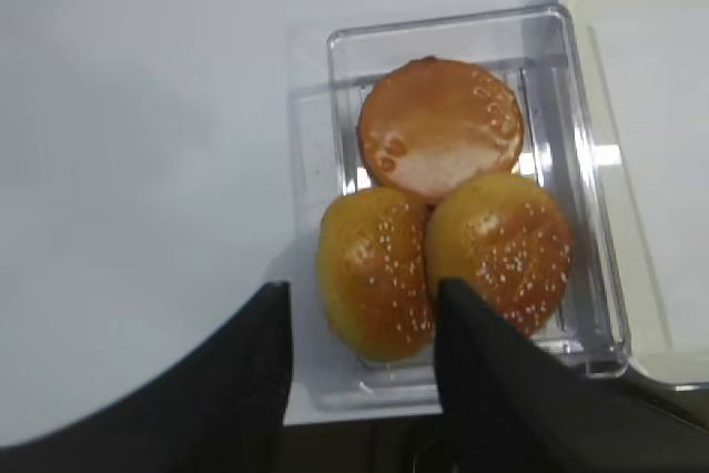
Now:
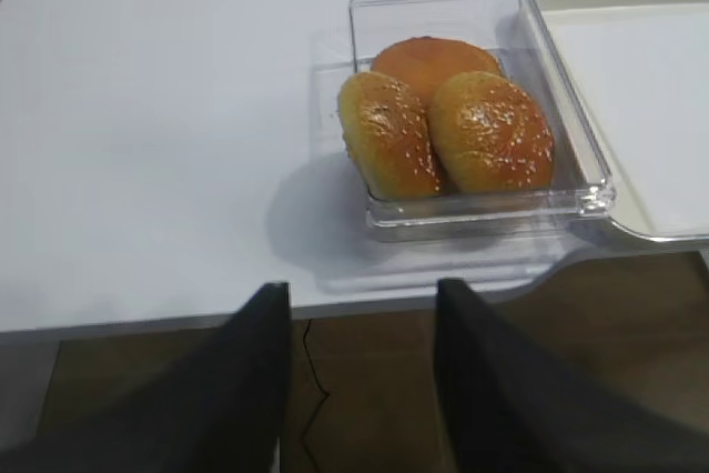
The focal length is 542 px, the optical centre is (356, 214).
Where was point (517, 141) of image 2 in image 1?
[527, 287]
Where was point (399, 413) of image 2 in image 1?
hidden
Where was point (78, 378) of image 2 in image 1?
hidden
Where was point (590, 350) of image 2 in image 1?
hidden
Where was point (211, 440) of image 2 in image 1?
on the gripper
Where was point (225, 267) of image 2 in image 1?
hidden
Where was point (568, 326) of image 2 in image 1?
hidden
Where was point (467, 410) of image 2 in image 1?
on the gripper
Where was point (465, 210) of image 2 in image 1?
hidden
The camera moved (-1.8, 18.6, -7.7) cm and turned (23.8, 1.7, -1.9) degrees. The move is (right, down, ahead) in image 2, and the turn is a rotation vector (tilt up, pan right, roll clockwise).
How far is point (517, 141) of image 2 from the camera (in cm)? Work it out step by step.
Same point in image 1: (527, 287)
Lens distortion: small
With the camera's turn undone = (527, 287) rotated by (-23.8, -1.7, 1.9) degrees = (529, 550)
Shift in y = 550 - 141 = 409 px
Pixels from centre = 550 - 214 = 336 px
Depth = (focal length × move down - pixels from centre × move ahead) / shift = (542 × 18.6 - 336 × (-7.7)) / 409 = (10081.2 - (-2587.2)) / 409 = 12668.4 / 409 = 31.0 cm
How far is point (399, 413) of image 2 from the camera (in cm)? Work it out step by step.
Same point in image 1: hidden, so can't triangulate
Depth ≈ 105.2 cm
